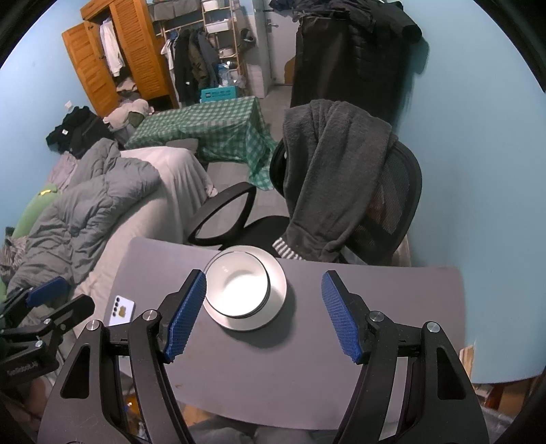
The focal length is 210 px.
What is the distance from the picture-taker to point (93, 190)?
76.5 centimetres

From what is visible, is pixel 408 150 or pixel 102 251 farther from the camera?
pixel 102 251

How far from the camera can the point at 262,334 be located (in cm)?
38.0

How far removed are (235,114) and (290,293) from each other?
1377 mm

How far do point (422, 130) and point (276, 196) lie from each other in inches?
39.45

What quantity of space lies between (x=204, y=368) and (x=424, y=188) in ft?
2.887

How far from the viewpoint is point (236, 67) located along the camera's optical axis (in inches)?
63.98

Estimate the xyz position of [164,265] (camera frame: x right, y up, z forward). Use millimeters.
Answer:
(-248, -109, 479)

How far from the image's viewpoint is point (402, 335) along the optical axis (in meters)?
0.064

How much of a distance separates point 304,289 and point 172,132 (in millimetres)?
1507

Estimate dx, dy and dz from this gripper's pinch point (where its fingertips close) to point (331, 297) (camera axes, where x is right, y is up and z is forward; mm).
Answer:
(33, -2, -30)

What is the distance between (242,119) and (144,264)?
1208 mm

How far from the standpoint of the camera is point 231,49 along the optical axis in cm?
149.3

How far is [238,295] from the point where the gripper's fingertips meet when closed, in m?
0.207

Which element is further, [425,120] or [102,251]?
[102,251]

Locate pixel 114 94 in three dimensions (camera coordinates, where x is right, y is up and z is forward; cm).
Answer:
(-175.6, 149.0, 165.4)

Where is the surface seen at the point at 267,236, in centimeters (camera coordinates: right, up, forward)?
(0.9, -5.0, 73.5)

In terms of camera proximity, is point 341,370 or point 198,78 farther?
point 198,78

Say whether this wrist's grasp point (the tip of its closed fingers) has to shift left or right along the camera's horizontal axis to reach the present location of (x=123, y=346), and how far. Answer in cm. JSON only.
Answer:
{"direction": "left", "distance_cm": 5.8}

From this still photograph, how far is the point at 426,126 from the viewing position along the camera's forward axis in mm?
541

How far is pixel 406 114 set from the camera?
2.219 ft

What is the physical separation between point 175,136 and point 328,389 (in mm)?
1704

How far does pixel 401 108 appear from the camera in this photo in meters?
0.711

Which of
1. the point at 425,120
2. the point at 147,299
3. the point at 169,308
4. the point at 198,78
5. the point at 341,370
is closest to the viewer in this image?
the point at 169,308

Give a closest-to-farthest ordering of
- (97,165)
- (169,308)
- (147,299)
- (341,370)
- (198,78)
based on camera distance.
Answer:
(169,308) < (341,370) < (147,299) < (97,165) < (198,78)

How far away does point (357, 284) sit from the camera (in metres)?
0.411

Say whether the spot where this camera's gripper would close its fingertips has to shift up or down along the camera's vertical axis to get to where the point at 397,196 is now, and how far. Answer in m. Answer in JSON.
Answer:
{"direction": "up", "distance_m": 0.093}
